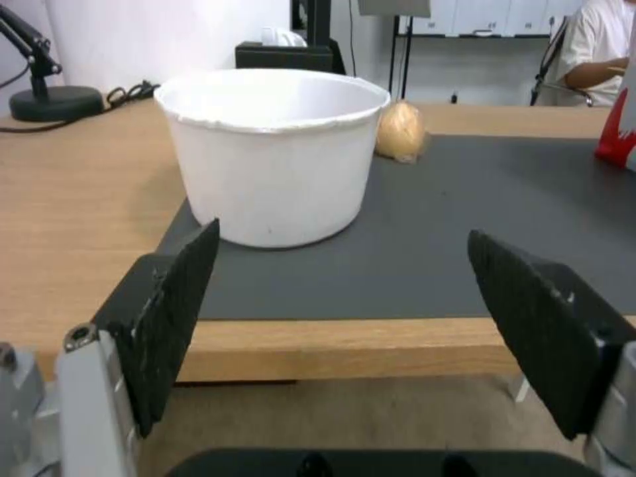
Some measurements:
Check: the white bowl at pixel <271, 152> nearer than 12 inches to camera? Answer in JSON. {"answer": true}
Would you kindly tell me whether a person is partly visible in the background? Yes, part of a person can be seen.
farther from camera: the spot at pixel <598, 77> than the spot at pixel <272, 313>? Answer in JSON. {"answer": true}
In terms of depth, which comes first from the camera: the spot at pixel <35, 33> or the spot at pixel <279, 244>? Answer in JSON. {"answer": "spot at pixel <279, 244>"}
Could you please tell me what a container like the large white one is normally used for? Holding food or other items.
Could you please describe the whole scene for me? A wooden table with a dark grey mat on it stands in an indoor room, holding a white tub, a small tan rounded item and part of a red and white object at the right edge. Two black gripper fingers reach in from the left and right in the foreground. In the background there are a black stand, some white cabinets and part of a person in a light-coloured top.
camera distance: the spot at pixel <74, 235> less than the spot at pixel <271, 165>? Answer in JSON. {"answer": false}
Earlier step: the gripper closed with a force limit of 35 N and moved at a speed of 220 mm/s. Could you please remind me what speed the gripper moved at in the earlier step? 220 mm/s
